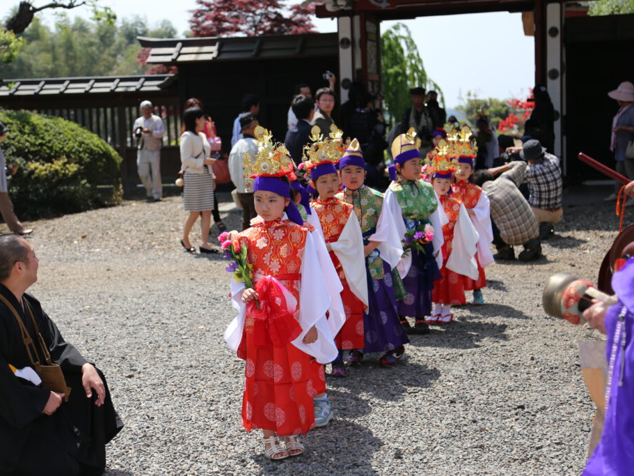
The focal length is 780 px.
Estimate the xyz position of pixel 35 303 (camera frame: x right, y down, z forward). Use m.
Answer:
(-1.42, 0.33, 3.94)

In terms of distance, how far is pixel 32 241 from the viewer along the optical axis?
442 inches

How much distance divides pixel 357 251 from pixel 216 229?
6474mm

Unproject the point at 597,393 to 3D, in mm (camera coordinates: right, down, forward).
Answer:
(981, 543, 2751)

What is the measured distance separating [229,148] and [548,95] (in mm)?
6786

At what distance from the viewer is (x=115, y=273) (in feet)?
29.9

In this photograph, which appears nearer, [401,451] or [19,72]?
[401,451]

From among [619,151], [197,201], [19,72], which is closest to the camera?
[197,201]

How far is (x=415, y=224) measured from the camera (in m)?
6.04

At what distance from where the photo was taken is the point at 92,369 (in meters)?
3.85

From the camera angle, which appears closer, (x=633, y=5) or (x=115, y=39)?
(x=633, y=5)

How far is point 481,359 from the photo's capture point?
5599 millimetres

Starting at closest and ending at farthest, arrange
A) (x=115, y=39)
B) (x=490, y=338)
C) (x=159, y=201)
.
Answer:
(x=490, y=338)
(x=159, y=201)
(x=115, y=39)

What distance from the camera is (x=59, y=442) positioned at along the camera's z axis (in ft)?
12.2

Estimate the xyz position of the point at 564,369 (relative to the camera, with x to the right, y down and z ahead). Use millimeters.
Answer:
(1654, 881, 5261)

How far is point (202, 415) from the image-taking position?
4.68m

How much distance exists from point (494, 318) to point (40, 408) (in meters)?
4.26

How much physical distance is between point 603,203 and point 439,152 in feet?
20.1

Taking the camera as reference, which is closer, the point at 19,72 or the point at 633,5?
the point at 633,5

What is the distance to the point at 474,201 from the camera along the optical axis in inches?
289

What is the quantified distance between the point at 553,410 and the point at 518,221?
462 centimetres

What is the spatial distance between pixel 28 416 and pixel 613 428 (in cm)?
249

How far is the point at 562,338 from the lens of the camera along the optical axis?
19.8ft
